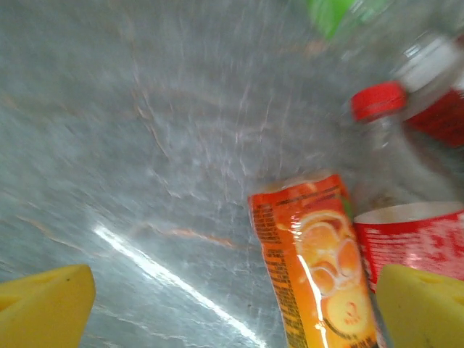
Prompt: Is the gripper to the left of the orange-label bottle near (319, 275) in the image? Answer yes or no.
Response: Yes.

Prompt: How much reach is still needed along the approach axis to get level with the orange-label bottle near (319, 275)? (in mm) Roughly is fine.
Response: Approximately 45 millimetres.

